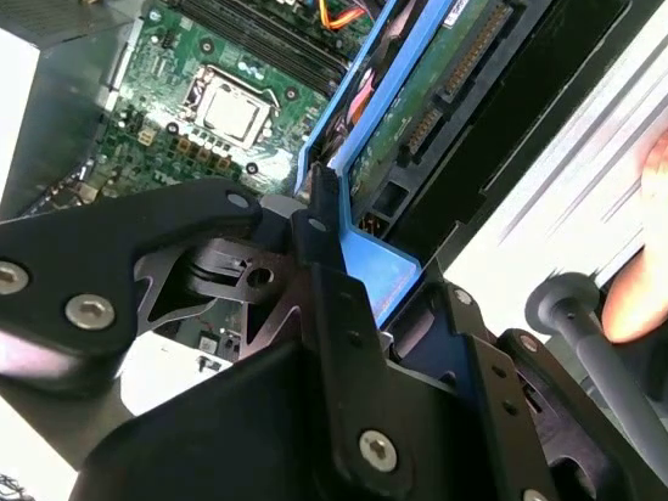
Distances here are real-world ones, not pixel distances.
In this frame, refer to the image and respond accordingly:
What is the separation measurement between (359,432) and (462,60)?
0.098 m

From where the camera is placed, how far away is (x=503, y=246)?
1.644 feet

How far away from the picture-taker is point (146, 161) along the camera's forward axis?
1.384 ft

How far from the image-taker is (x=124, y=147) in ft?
1.363

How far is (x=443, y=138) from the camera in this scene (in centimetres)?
13.0

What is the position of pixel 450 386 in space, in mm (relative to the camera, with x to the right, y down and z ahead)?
(24, 28, 98)

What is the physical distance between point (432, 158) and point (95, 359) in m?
0.099

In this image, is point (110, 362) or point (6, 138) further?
point (6, 138)

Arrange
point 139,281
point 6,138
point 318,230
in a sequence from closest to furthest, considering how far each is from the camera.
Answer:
point 139,281 → point 318,230 → point 6,138

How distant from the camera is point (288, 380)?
0.250 ft

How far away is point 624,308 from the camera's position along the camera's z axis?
1.848ft

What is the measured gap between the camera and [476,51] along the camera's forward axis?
0.122m

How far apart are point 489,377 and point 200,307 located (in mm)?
62

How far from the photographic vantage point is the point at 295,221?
0.114m

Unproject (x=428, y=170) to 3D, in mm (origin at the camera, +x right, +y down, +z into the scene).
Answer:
(26, -22, 134)

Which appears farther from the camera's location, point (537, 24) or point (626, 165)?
point (626, 165)

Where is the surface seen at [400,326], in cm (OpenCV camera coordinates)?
(1.8, 2.1, 13.2)

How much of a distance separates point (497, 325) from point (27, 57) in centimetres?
49.8

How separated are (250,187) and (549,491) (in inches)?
15.41

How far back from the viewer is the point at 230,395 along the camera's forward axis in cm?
6.9

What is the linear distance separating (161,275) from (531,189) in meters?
0.443

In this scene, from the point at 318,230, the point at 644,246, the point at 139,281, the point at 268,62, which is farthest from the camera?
the point at 644,246
